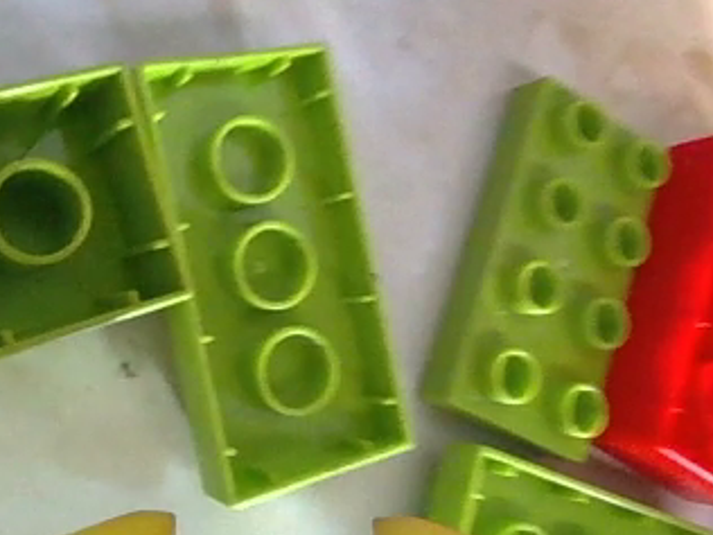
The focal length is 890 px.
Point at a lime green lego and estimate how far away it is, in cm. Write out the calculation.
Location: (533, 328)
Opposite edges: (505, 431), (604, 114)
Span in pixels = √((604 - 505)² + (431 - 114)²) = 332 px
Real span ≈ 6.0 cm
Distance = focal length × real span / span in pixels = 890 × 6.0 / 332 = 16.1 cm
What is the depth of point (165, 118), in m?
0.129
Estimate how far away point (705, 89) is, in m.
0.194
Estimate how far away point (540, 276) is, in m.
0.152
